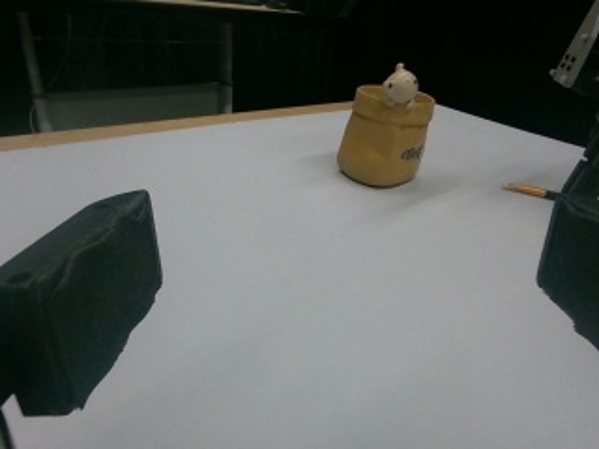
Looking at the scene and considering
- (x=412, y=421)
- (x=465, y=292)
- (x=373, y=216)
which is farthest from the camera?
(x=373, y=216)

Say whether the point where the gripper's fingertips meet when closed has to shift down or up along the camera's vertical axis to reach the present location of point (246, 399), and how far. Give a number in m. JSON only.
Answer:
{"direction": "down", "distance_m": 0.065}

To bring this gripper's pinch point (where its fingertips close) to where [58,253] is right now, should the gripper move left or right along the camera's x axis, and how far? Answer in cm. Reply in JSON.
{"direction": "left", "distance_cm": 5.5}

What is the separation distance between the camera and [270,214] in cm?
31.1

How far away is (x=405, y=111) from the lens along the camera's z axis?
34.1 cm

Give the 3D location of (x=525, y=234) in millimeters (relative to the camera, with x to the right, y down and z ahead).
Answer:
(183, 8, 319)

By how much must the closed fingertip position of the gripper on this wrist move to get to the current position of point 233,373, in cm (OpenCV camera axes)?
(-4.5, 5.8, 6.6)

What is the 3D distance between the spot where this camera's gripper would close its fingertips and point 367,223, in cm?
20.4

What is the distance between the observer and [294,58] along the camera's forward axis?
6.807ft

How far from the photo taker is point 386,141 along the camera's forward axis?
350 millimetres

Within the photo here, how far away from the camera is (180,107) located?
6.091 feet

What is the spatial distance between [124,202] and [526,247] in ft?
0.984

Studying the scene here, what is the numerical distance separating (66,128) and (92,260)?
5.878ft

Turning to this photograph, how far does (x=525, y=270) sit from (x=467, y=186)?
148mm

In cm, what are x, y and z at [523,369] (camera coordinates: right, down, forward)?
(11.0, 7.1, 19.3)

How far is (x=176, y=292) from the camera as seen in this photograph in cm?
22.2

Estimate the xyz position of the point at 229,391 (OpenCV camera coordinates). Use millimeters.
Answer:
(-29, 70, 170)

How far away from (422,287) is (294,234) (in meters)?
0.094

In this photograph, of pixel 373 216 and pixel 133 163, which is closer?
pixel 373 216

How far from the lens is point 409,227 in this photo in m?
0.312

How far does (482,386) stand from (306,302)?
96 mm

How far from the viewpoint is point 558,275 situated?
81 mm

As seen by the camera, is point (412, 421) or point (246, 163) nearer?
point (412, 421)

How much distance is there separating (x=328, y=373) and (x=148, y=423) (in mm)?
76

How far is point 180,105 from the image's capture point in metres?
1.854

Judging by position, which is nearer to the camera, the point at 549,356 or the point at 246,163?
the point at 549,356

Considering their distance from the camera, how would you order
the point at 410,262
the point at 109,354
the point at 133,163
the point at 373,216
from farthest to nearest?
the point at 133,163 > the point at 373,216 > the point at 410,262 > the point at 109,354
